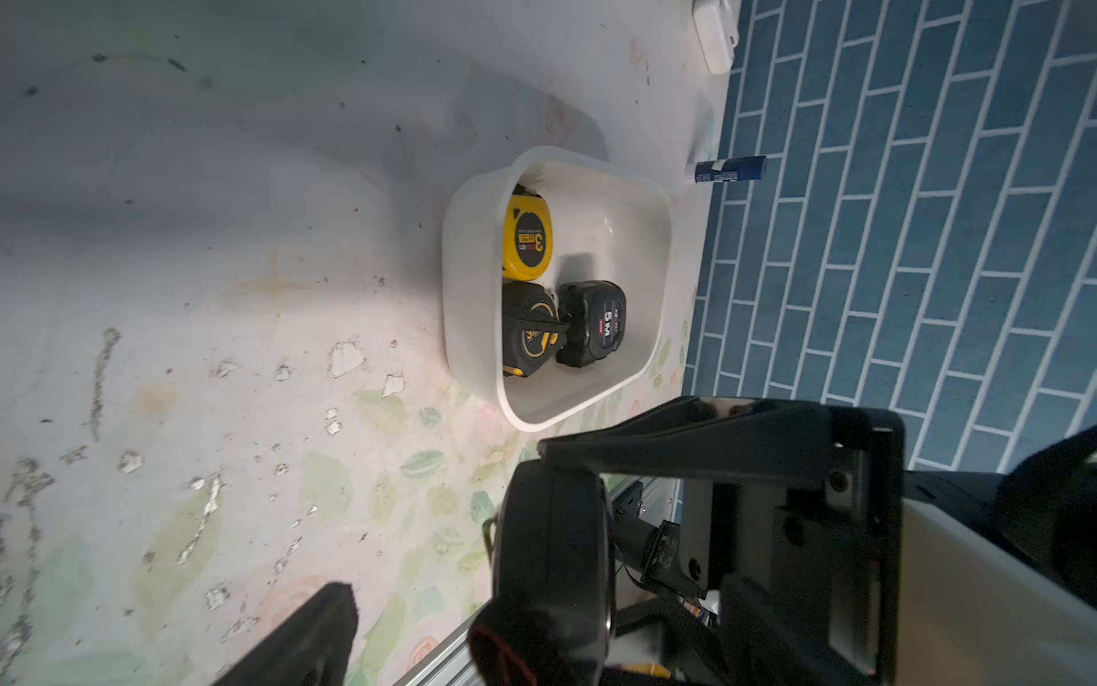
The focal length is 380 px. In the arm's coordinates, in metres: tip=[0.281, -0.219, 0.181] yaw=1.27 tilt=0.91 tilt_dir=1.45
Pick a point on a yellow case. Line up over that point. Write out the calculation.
Yellow case: at (527, 224)
Spot straight below the gripper: (274, 404)
Offset right in the image ~ 0.157 m
Offset up in the image ~ 0.080 m
Image right, in the arm's axes = (cos(yaw), sin(yaw)) = (cos(1.27), sin(1.27)) = (0.296, 0.955)
Image up, in the arm's axes = (-sin(yaw), cos(yaw)) = (-0.955, 0.296)
Move = offset right * image right + offset up * image up = 0.157 * (0.296, 0.955) + 0.080 * (-0.955, 0.296) = (-0.030, 0.174) m
New position = tip + move = (0.281, -0.219) + (-0.030, 0.174) = (0.251, -0.045) m
Length of the move = sqrt((-0.030)**2 + 0.174**2) = 0.177 m
Lined up to begin with (within 0.02 m)? 0.177 >= 0.02, so no
